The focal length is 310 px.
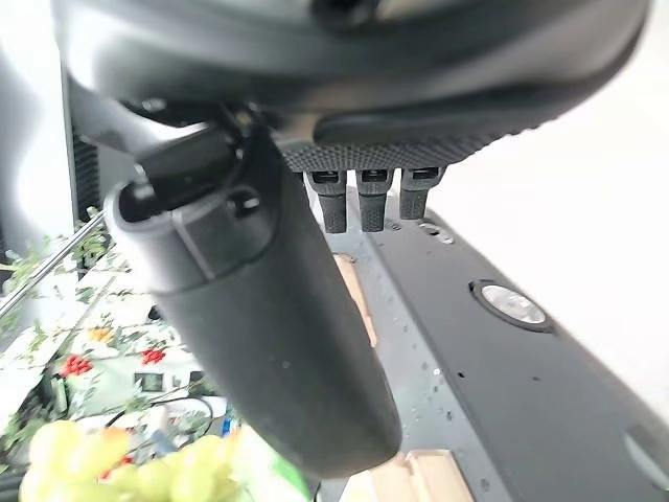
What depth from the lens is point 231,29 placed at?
38 millimetres

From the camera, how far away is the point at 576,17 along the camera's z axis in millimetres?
40

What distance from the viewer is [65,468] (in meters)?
0.160

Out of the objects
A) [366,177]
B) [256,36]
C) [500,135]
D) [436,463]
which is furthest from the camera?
[436,463]

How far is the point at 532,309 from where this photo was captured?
72.8 centimetres

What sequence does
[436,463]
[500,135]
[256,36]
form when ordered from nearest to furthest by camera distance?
[256,36]
[500,135]
[436,463]

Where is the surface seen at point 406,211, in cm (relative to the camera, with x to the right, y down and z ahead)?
(3.8, -2.6, 16.8)

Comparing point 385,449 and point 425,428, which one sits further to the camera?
point 425,428

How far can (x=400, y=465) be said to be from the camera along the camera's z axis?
40.7cm

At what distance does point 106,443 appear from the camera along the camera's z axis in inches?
6.86

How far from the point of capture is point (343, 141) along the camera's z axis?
64mm

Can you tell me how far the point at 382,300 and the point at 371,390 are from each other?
0.635 meters

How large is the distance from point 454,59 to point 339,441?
72 mm

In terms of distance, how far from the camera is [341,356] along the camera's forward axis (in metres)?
0.060

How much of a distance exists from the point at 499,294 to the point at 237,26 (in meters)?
0.826

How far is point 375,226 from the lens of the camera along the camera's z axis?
0.174 m

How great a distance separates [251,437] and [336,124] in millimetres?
175

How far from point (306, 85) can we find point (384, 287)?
662mm

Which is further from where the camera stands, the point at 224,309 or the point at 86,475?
the point at 86,475

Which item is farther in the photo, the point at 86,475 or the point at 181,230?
the point at 86,475

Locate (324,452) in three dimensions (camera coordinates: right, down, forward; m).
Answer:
(-0.002, 0.042, 0.068)

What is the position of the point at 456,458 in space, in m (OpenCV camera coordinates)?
(0.165, 0.270, 0.427)

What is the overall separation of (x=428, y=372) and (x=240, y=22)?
539 millimetres
